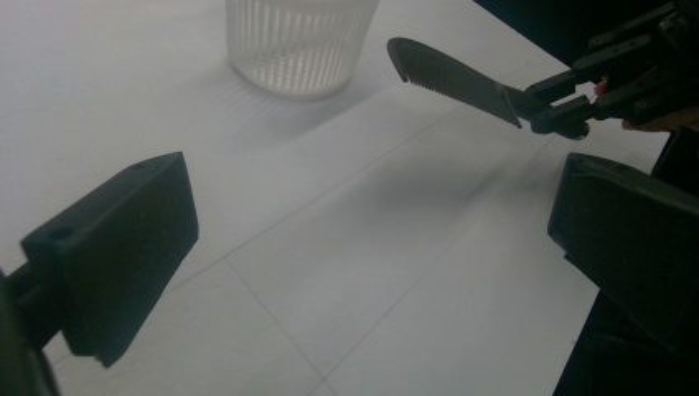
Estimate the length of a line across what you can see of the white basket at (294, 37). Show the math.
True span ~ 11.3 cm
Edge pixels: (228, 49), (360, 49)
Apparent span = 360 - 228 = 132 px
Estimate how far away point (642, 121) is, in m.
0.247
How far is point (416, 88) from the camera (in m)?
0.384
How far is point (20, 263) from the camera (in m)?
0.187
